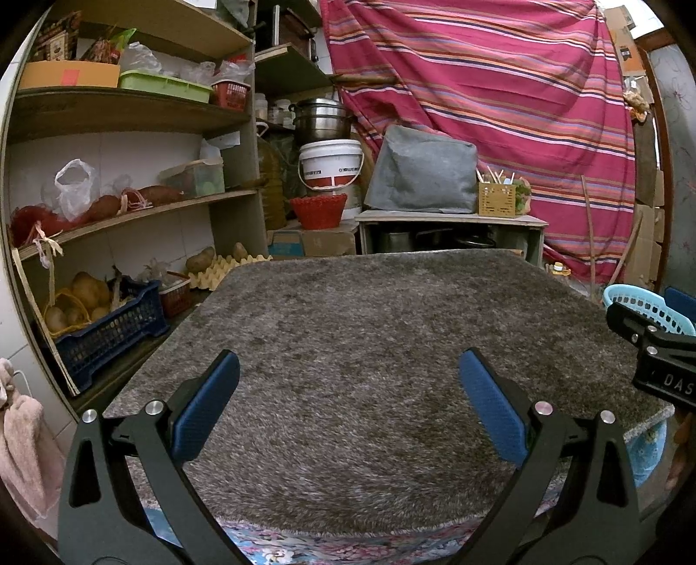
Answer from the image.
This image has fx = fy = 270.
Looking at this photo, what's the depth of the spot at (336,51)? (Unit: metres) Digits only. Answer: 1.088
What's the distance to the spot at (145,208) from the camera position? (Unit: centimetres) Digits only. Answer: 46.7
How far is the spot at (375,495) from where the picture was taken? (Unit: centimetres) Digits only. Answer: 14.2
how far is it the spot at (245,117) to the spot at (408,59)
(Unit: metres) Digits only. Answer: 0.876
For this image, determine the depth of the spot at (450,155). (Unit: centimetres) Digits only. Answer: 92.1
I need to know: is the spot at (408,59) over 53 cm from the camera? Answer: Yes.
